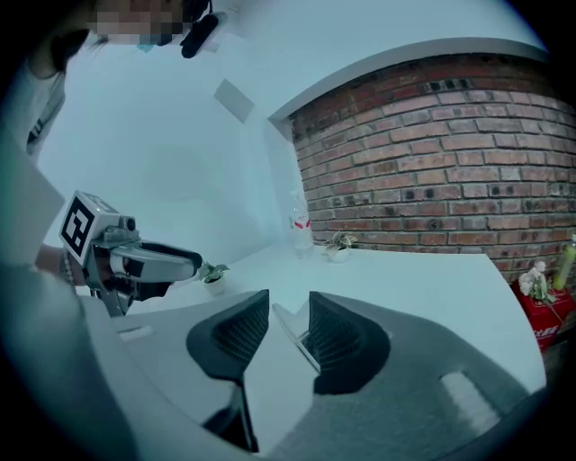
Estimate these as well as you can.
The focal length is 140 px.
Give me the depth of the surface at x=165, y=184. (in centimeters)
41.6 cm
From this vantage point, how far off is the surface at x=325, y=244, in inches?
29.2 in
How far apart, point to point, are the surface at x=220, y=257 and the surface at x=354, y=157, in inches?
28.9 in
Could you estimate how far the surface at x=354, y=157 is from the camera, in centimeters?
51.5 cm
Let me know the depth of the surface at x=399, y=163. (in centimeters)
40.3 cm
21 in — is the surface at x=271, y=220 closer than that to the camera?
no
